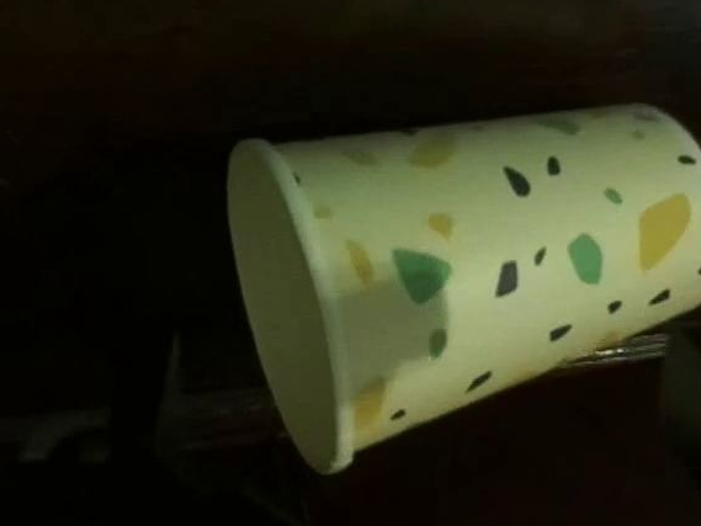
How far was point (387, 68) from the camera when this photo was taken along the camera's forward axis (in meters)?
0.238

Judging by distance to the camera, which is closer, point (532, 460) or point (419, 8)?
point (419, 8)

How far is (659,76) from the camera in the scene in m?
0.265

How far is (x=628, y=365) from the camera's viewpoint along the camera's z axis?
35.5 cm

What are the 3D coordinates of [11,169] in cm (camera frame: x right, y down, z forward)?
(-8.8, -2.4, 22.7)

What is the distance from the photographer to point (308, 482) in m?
0.310

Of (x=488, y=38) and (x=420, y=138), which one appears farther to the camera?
(x=488, y=38)

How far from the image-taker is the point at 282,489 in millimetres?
308

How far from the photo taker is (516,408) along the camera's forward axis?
33.7cm

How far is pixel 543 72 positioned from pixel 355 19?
0.192 ft

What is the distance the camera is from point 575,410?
338 millimetres

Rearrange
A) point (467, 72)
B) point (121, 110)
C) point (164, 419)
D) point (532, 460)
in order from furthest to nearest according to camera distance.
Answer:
1. point (532, 460)
2. point (467, 72)
3. point (121, 110)
4. point (164, 419)

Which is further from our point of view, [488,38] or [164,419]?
[488,38]

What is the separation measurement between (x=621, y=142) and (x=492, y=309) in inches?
2.38

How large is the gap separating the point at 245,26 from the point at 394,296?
3.11 inches

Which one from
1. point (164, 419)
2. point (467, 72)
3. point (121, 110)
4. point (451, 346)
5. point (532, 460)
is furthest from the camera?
point (532, 460)

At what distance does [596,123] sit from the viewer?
23.5 cm

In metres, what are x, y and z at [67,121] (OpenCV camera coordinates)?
(-0.072, -0.036, 0.222)

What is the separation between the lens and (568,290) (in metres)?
0.214

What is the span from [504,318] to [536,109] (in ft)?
0.263

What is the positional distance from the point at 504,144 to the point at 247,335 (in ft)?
0.365

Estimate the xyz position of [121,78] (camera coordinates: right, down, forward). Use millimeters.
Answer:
(-57, -46, 219)

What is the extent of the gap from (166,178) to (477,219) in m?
0.088
